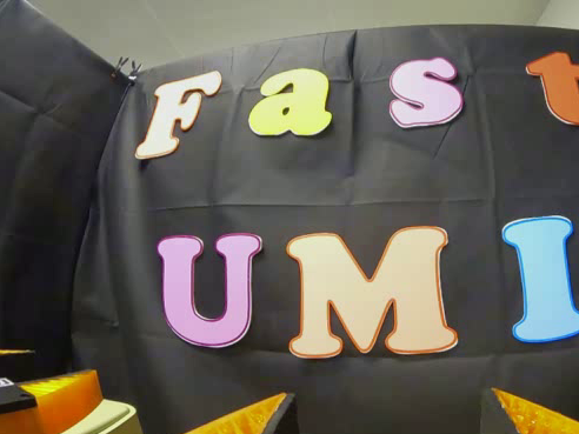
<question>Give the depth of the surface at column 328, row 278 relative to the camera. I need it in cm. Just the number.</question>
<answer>77.7</answer>
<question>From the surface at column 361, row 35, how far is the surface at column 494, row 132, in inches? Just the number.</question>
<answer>22.1</answer>
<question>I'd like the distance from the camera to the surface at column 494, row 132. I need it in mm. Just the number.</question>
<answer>769</answer>
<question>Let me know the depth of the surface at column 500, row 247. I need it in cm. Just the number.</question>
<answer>66.8</answer>
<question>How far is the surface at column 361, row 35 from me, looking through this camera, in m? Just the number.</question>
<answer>1.058</answer>
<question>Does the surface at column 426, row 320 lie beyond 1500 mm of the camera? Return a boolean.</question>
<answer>false</answer>
